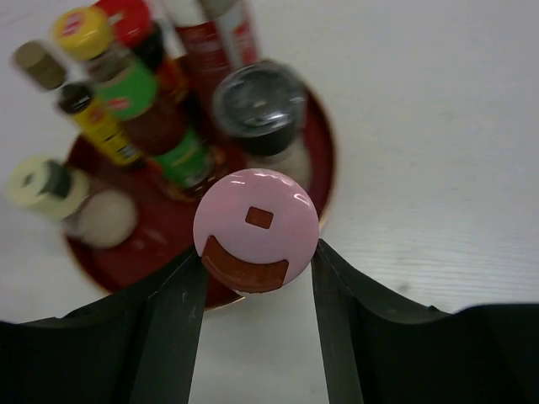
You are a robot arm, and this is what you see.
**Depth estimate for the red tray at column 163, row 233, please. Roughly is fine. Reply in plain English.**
Looking through the camera, the red tray at column 163, row 233 is about 34 centimeters away.

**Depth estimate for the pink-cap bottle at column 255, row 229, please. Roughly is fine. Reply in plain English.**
Looking through the camera, the pink-cap bottle at column 255, row 229 is about 13 centimeters away.

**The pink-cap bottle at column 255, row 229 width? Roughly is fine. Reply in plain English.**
From the image, the width of the pink-cap bottle at column 255, row 229 is estimated at 5 centimeters.

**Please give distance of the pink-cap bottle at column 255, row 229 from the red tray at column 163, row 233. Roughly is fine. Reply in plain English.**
Measured in 3D, the distance from the pink-cap bottle at column 255, row 229 to the red tray at column 163, row 233 is 24 centimeters.

